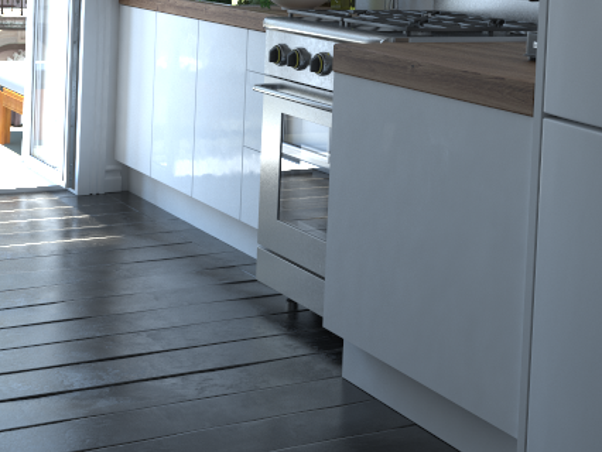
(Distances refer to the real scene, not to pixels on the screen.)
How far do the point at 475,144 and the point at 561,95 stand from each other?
0.31 metres

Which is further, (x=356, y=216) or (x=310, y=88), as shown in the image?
(x=310, y=88)

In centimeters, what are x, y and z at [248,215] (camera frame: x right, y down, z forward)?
(-18, -4, 437)

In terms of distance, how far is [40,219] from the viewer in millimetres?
4924

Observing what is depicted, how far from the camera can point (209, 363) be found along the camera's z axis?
345cm

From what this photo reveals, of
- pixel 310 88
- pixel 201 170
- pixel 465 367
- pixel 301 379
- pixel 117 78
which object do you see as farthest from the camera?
pixel 117 78

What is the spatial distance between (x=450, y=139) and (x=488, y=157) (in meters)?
0.14

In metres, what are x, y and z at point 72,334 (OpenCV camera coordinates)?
(-0.64, 0.30, 3.63)

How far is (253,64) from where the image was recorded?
4.26 meters

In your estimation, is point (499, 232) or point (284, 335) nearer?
point (499, 232)

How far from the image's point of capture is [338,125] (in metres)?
3.18

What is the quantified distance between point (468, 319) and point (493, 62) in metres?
0.57

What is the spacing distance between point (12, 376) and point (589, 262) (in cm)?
159

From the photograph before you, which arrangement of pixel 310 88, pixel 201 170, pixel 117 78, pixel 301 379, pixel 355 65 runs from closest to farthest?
pixel 355 65 → pixel 301 379 → pixel 310 88 → pixel 201 170 → pixel 117 78

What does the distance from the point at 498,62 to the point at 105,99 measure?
2.80 meters

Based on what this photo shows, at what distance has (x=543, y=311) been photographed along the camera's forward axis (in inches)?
100

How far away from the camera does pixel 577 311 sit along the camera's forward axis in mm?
2443

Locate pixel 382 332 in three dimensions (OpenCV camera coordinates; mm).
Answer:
(194, 248, 3088)

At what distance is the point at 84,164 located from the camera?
5341 millimetres

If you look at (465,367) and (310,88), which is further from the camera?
(310,88)

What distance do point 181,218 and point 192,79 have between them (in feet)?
2.02

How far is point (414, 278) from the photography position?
116 inches

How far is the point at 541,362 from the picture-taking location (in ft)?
8.43
